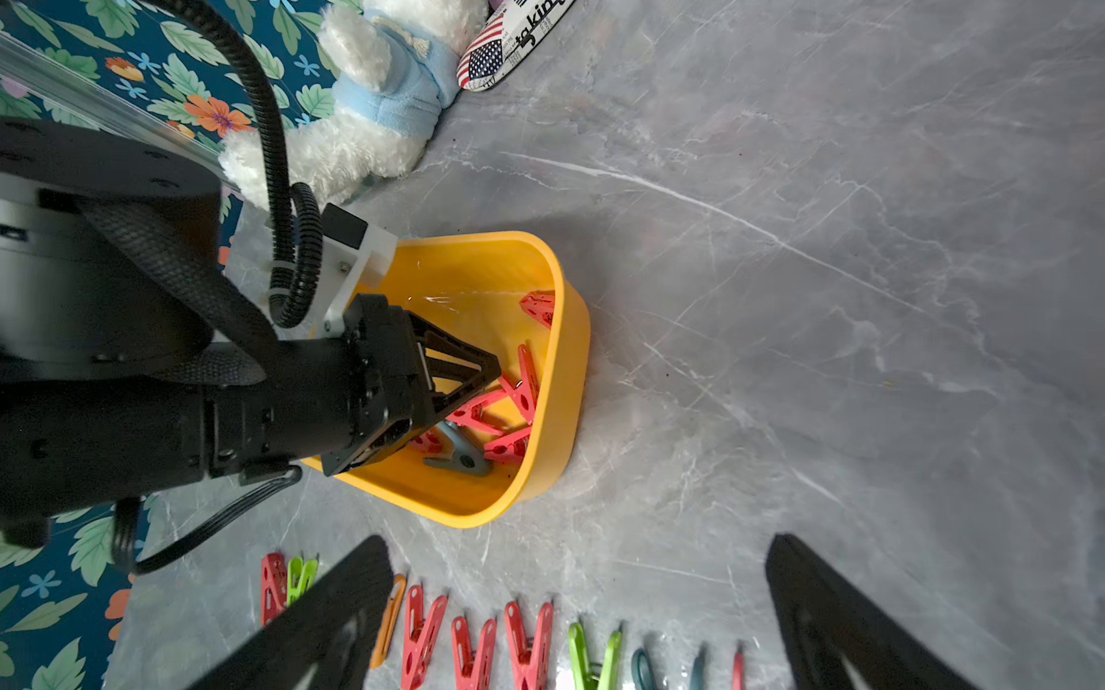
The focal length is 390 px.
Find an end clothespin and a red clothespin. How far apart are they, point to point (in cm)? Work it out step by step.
End clothespin: at (527, 650), depth ≈ 23.5 cm
Red clothespin: at (423, 628), depth ≈ 26.2 cm
Gap in the image plane ≈ 7.4 cm
Depth gap = 26.2 - 23.5 = 2.7 cm
Total distance = sqrt(gap in the image plane^2 + depth gap^2) = sqrt(7.4^2 + 2.7^2) = 7.9 cm
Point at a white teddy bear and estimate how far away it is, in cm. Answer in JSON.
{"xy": [397, 49], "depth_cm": 34.0}
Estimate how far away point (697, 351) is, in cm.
23.7
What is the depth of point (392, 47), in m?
0.334
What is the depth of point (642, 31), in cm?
32.7
